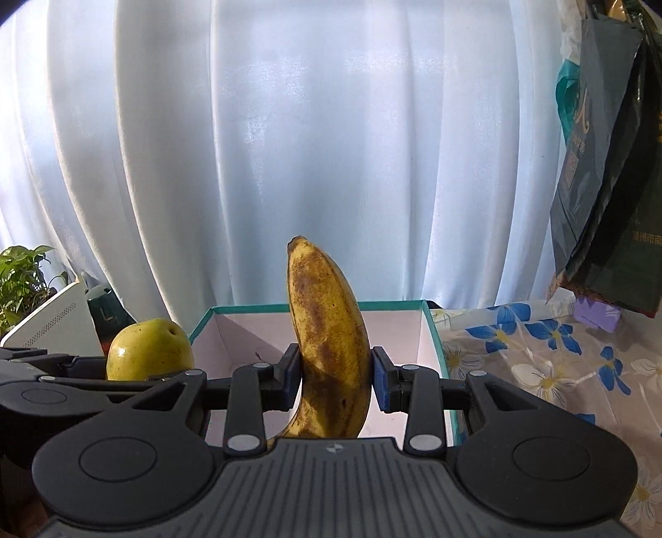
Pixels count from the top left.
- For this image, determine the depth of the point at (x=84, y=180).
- Seen from the camera, the point at (x=84, y=180) lies at a depth of 37.8 cm.
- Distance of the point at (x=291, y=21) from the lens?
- From the lens, the point at (x=291, y=21) is about 31.8 cm away.
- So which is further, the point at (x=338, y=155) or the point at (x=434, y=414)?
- Between the point at (x=338, y=155) and the point at (x=434, y=414), the more distant from the lens is the point at (x=338, y=155).
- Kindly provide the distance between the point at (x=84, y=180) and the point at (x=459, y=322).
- The vector from the point at (x=84, y=180) to the point at (x=459, y=322) has a length of 68.4 cm.
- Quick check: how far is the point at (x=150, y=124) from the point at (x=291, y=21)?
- A string stretched from the point at (x=150, y=124) to the point at (x=291, y=21) would measure 25.5 cm.
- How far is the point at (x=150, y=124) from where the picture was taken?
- The point at (x=150, y=124) is at a depth of 35.9 cm.
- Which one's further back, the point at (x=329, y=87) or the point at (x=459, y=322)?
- Depth comparison of the point at (x=329, y=87) and the point at (x=459, y=322): the farther is the point at (x=459, y=322).
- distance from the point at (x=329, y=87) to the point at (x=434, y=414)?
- The point at (x=329, y=87) and the point at (x=434, y=414) are 43.6 cm apart.
